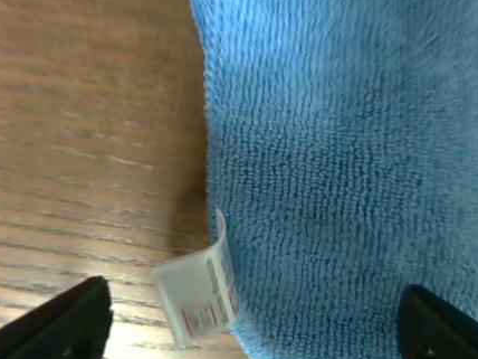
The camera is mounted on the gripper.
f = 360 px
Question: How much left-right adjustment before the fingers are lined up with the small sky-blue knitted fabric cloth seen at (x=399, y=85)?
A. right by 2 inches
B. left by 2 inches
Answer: A.

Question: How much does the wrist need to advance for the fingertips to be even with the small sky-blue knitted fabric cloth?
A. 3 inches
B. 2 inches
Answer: B.

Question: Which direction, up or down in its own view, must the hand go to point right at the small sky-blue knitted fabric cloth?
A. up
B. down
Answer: A.

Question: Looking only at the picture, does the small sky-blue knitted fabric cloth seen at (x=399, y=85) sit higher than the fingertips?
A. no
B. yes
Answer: B.

